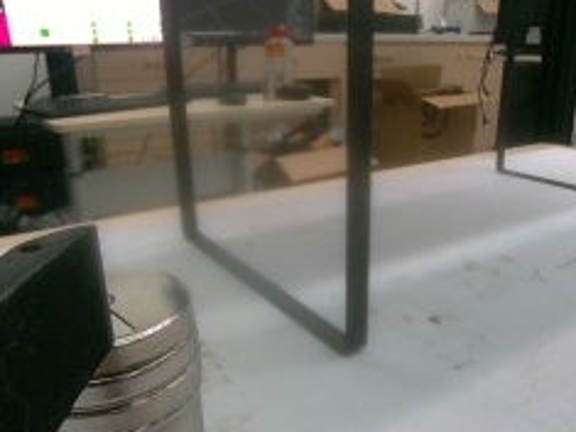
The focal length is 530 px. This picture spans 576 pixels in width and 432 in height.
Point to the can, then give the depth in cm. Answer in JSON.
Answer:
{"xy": [128, 423], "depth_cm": 11.3}

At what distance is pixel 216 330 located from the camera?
0.267 m

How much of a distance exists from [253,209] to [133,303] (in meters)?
0.338

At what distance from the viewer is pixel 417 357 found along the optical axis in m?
0.239

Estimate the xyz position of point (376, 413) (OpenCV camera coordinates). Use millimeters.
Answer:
(35, 77, 204)

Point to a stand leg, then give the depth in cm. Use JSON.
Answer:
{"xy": [359, 153], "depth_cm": 21.3}

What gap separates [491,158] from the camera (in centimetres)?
63.7

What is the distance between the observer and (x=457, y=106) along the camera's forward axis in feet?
9.237

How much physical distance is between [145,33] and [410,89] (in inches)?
64.22

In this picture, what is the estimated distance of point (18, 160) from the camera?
8.261 ft

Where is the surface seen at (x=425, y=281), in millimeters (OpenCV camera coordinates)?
(83, 39, 316)

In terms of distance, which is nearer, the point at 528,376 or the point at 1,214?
the point at 528,376

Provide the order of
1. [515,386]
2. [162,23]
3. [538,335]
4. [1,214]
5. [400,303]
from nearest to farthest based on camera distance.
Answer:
1. [515,386]
2. [538,335]
3. [400,303]
4. [162,23]
5. [1,214]

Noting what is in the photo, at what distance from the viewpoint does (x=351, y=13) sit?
0.641 ft

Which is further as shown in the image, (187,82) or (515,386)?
(187,82)

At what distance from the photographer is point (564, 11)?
1494mm

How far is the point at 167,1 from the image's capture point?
35.0 cm

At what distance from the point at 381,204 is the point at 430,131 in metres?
2.484

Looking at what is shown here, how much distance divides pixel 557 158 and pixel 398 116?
7.560 ft
